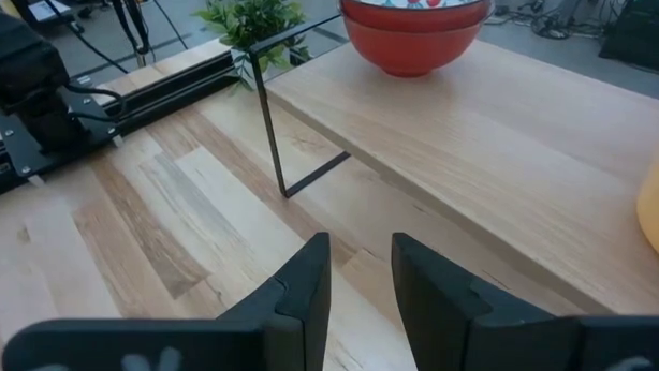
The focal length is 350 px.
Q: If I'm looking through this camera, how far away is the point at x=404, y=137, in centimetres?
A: 24.6 centimetres.
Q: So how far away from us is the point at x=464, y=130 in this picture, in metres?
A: 0.248 metres.
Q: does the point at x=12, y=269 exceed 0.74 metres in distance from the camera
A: No.
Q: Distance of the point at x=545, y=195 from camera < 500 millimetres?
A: Yes.
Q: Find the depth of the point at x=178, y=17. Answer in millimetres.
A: 2915 millimetres.
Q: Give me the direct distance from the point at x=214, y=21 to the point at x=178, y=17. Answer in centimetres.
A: 291.9 centimetres.
